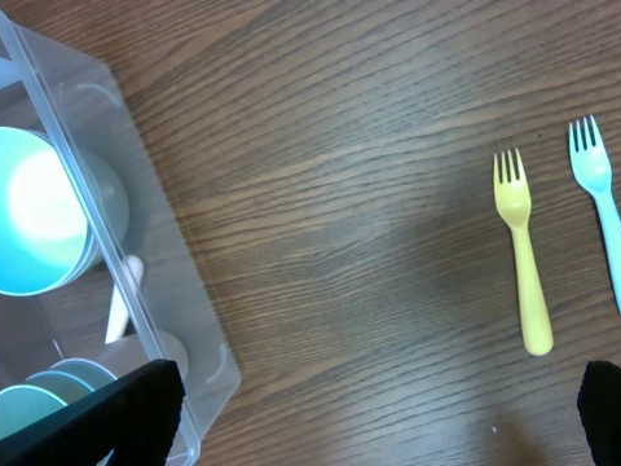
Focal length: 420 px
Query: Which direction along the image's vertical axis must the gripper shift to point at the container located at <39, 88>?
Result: up
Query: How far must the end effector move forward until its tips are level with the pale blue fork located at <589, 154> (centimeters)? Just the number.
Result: 22.4
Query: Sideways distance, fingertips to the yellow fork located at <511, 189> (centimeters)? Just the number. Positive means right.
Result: 10.0
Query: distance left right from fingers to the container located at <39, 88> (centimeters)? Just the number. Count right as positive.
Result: -19.8
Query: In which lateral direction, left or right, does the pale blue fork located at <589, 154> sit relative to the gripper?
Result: right
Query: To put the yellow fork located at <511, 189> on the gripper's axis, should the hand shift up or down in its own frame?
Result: down
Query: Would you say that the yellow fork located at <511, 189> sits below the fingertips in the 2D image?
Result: no
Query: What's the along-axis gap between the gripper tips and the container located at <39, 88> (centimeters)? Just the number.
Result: 18.4
